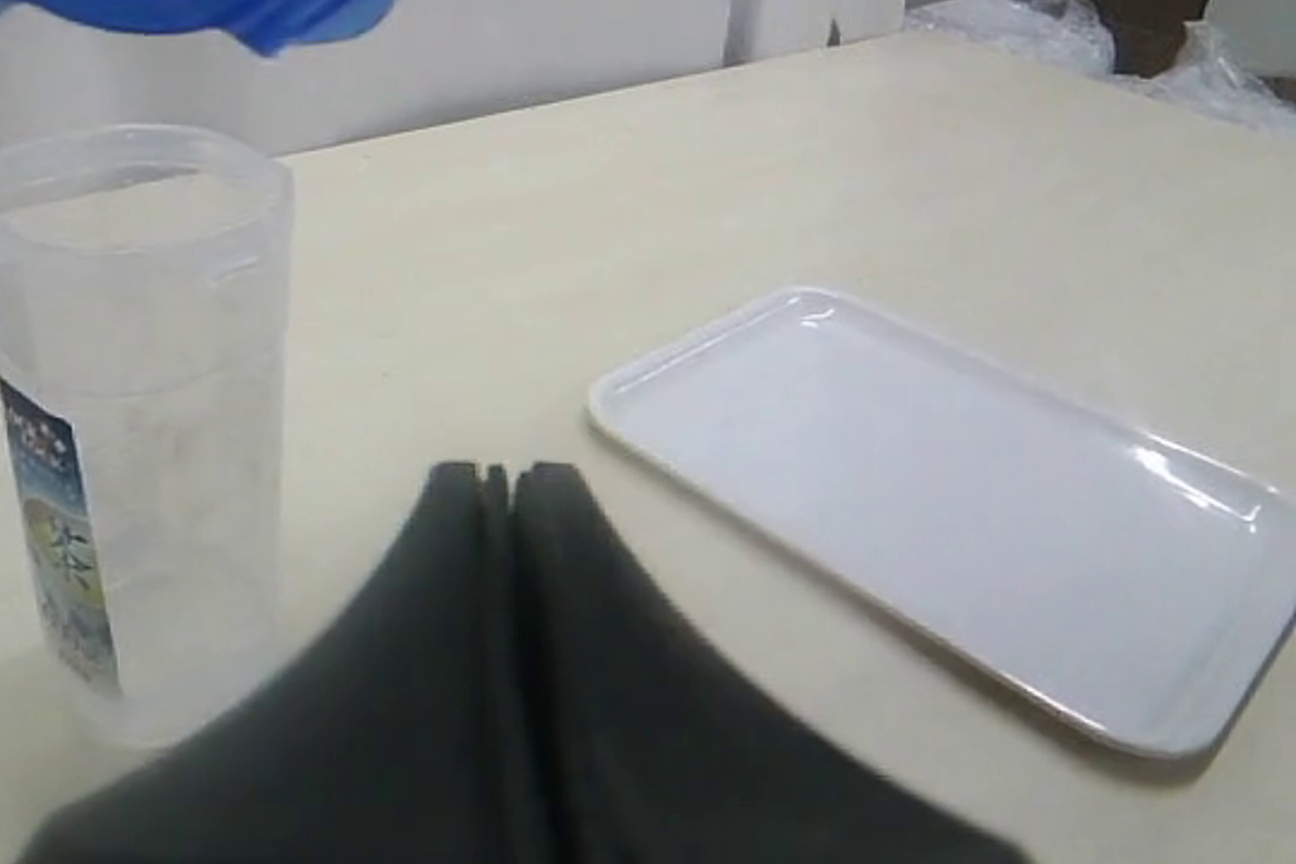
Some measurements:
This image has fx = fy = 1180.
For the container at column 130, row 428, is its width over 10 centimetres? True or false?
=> false
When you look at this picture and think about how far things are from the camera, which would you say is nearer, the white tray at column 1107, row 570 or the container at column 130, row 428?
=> container
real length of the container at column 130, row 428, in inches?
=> 7.1
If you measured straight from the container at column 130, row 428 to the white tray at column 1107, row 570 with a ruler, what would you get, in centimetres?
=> 35.1
